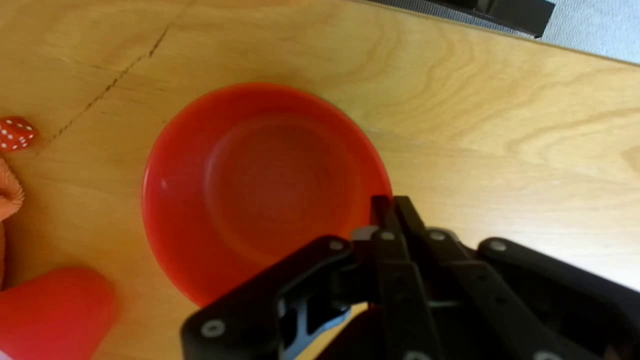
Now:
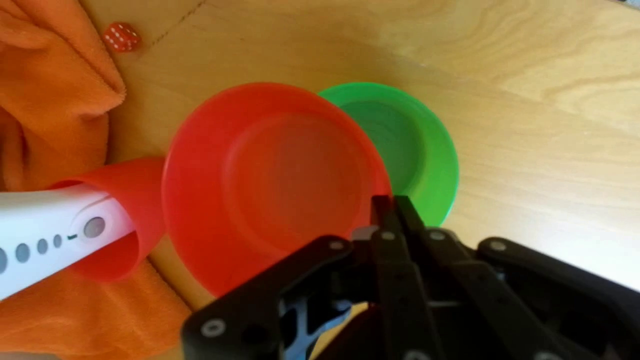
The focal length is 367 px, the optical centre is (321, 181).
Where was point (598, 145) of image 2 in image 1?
[569, 194]
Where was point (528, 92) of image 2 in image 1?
[489, 147]
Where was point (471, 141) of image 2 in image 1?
[438, 204]
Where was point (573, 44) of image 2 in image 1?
[526, 94]
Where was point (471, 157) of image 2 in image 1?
[440, 222]
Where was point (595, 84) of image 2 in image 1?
[555, 131]
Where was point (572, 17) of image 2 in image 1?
[520, 67]
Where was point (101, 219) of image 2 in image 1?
out of view
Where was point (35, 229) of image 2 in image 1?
out of view
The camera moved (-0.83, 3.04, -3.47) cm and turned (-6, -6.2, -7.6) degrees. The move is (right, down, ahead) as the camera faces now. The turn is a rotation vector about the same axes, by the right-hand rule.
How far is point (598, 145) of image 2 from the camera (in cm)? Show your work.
Same point in image 1: (569, 194)
Lens distortion: small
Corrected for the turn = (569, 194) rotated by (6, 6.2, 7.6) degrees = (629, 193)
Disparity in y = 193 - 145 = 48 px
Pixels from centre = 193 - 181 = 12 px
Depth = (focal length * move down - pixels from centre * move ahead) / disparity = (367 * 3.04 - 12 * (-3.47)) / 48 = (1115.68 - (-41.64)) / 48 = 1157.32 / 48 = 24.1 cm
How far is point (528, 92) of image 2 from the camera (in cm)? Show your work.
Same point in image 1: (489, 147)
Lens distortion: small
Corrected for the turn = (489, 147) rotated by (6, 6.2, 7.6) degrees = (548, 132)
Disparity in y = 132 - 92 = 40 px
Pixels from centre = 132 - 181 = -49 px
Depth = (focal length * move down - pixels from centre * move ahead) / disparity = (367 * 3.04 - (-49) * (-3.47)) / 40 = (1115.68 - 170.03) / 40 = 945.65 / 40 = 23.6 cm
